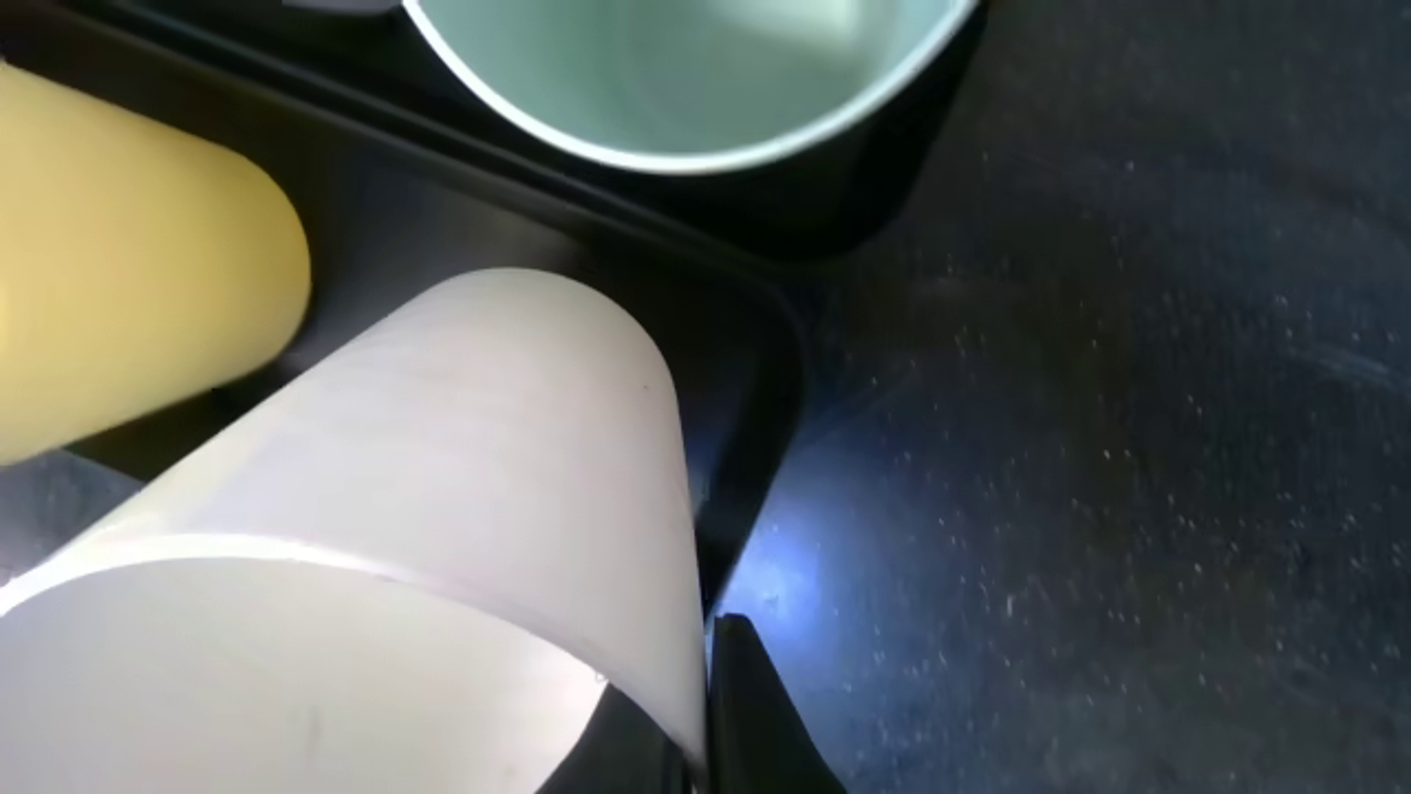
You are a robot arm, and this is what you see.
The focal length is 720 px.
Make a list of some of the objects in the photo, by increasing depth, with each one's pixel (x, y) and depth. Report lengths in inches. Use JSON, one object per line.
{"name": "yellow cup", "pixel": [146, 265], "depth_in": 4.7}
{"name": "black plastic tray", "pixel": [827, 199], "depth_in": 6.2}
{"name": "black plastic tray", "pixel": [386, 219], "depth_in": 6.6}

